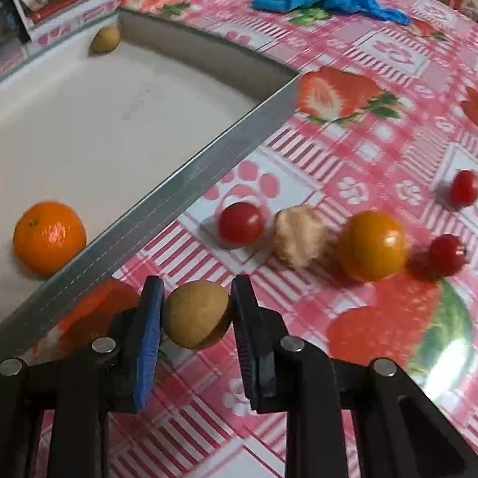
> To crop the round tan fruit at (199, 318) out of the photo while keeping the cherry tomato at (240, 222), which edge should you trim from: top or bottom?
Bottom
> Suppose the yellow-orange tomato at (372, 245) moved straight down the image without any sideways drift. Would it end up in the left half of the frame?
No
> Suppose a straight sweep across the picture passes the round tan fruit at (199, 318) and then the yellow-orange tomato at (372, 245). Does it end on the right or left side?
Right
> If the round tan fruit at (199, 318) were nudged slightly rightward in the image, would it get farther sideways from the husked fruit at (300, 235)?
No
